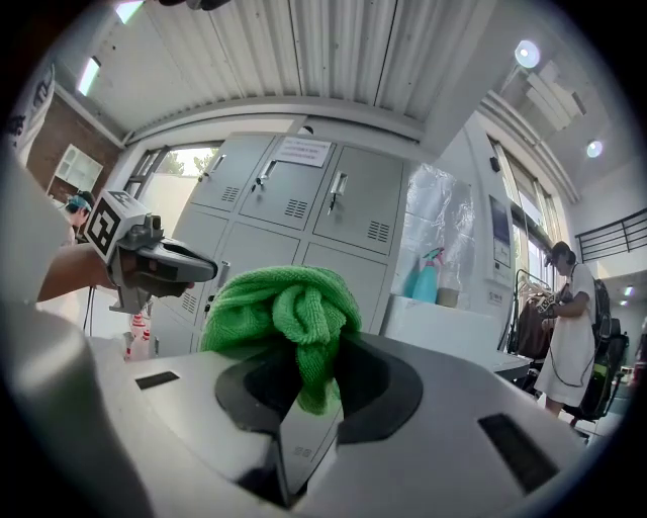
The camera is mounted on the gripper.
Tell me how far into the scene the lockers seen at (303, 218) sits, measured from the camera. No need to be exact.
514 mm.

distance camera the spot at pixel (394, 280)
No need to be exact.
545 mm.

whats closer to the camera the blue spray bottle seen at (427, 276) or the spot at pixel (350, 115)
The blue spray bottle seen at (427, 276).

The spot at pixel (370, 276) or the spot at pixel (432, 167), farther from camera?
The spot at pixel (432, 167).

Could you check which is nearer to the camera, the spot at pixel (261, 337) or the spot at pixel (304, 185)?
The spot at pixel (261, 337).

what is distance between the spot at pixel (350, 115) and the spot at pixel (413, 237)
No need to be exact.
1346 mm.

What's the distance between the blue spray bottle seen at (427, 276) and the lockers seen at (303, 218)? No need to be exact.
485 mm.

How far away from the viewer does the spot at pixel (413, 237) sit? No need to be exact.
575 mm.

